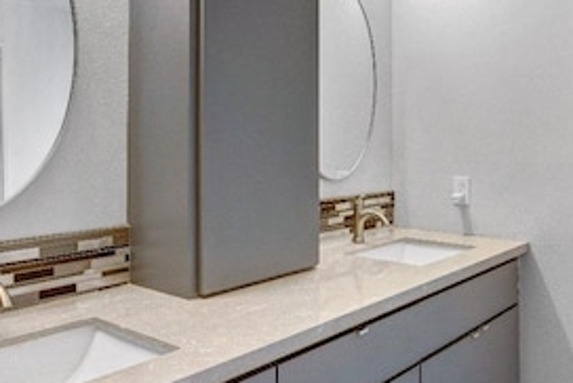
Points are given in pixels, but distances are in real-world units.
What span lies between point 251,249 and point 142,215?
314mm

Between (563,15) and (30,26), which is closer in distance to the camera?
(30,26)

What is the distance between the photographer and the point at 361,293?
172 centimetres

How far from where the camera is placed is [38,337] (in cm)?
141

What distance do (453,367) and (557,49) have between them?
4.06 ft

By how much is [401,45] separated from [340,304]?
1.57 m

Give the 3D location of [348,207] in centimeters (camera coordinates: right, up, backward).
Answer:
(26, -6, -263)

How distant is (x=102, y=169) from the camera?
1734 mm

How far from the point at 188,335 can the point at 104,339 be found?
235 millimetres

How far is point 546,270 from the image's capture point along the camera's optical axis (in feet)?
8.09

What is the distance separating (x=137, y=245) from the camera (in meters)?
1.78

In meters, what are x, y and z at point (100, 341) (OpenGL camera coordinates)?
(-0.42, -0.34, -1.49)

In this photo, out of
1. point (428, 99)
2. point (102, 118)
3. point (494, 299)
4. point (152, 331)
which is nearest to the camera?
point (152, 331)

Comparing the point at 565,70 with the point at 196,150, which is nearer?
the point at 196,150

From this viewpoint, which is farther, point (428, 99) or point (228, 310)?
point (428, 99)

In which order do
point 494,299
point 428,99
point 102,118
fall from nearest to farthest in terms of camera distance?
point 102,118 < point 494,299 < point 428,99

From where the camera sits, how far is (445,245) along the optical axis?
2.50 meters

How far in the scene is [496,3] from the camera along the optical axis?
2510mm

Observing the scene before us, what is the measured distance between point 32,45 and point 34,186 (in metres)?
0.35

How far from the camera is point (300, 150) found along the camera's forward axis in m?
1.92

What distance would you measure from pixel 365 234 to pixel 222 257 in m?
1.07

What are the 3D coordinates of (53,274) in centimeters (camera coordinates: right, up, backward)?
(-58, -20, -163)

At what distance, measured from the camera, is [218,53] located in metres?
1.64
